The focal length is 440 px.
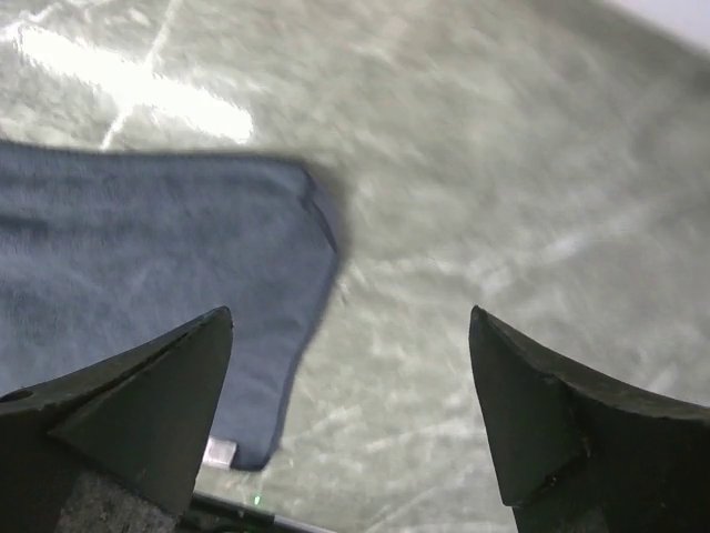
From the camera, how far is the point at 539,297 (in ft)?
0.86

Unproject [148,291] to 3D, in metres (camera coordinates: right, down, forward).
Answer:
(-0.142, 0.018, 0.285)

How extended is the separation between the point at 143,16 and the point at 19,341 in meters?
0.26

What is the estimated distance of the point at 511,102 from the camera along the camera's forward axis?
0.672 feet

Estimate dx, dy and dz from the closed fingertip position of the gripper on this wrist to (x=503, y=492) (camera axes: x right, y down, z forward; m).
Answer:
(0.042, 0.041, -0.036)

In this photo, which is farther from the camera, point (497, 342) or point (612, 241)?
point (612, 241)

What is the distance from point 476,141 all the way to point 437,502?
0.32 m

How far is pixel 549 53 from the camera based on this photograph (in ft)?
0.63

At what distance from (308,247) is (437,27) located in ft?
0.43

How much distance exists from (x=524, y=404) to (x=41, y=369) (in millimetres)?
375

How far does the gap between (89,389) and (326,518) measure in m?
0.40

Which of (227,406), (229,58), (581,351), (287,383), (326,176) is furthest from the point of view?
(227,406)

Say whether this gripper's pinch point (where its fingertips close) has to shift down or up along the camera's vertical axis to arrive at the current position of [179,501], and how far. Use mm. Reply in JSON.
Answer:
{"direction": "down", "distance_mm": 41}

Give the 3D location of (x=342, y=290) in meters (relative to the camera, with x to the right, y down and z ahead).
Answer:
(-0.013, 0.016, 0.271)

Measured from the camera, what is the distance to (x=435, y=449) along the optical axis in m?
0.35

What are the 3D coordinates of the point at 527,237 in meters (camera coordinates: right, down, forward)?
(0.091, -0.015, 0.241)

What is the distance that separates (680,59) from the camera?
189 millimetres

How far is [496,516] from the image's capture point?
39.2 centimetres

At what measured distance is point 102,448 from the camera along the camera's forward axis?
3.06 inches

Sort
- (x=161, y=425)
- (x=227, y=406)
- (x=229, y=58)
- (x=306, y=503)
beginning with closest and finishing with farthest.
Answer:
1. (x=161, y=425)
2. (x=229, y=58)
3. (x=227, y=406)
4. (x=306, y=503)

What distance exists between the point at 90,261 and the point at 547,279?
0.928ft

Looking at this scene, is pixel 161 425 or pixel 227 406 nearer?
pixel 161 425

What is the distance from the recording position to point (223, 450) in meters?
0.37

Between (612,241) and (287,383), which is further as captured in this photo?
(287,383)

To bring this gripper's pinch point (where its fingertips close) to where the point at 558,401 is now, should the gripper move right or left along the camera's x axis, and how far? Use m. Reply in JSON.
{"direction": "right", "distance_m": 0.041}

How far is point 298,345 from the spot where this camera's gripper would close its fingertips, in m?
0.16

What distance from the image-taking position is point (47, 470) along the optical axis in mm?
65
